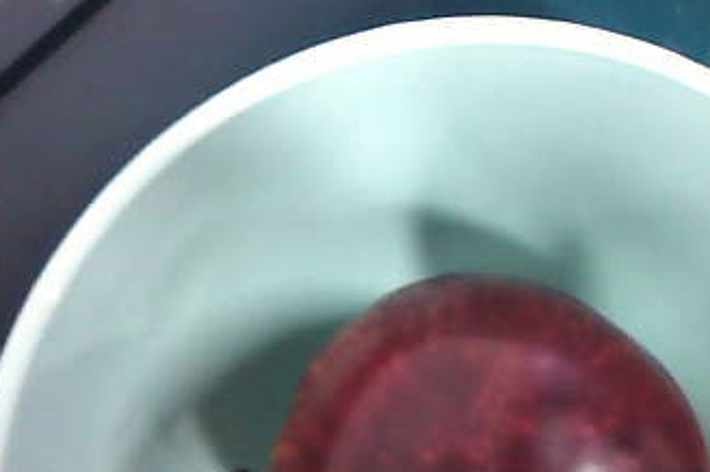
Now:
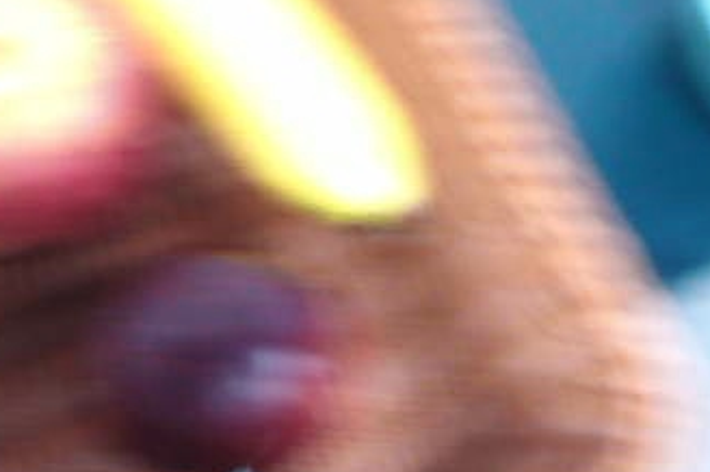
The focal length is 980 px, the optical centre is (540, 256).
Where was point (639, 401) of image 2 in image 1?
out of view
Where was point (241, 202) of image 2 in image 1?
out of view
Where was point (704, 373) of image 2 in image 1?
out of view
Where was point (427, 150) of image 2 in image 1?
out of view
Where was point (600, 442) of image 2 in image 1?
out of view
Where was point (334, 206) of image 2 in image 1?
out of view
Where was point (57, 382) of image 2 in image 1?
out of view
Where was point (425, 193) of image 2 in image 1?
out of view
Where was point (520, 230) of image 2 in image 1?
out of view
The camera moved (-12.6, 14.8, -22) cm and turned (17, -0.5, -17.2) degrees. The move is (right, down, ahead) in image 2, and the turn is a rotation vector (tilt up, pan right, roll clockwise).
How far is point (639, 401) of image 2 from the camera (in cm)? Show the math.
Match in image 1: out of view, so can't triangulate
Estimated depth: about 25.2 cm
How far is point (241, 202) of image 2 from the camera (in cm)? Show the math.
Match in image 1: out of view, so can't triangulate
Estimated depth: about 29.9 cm
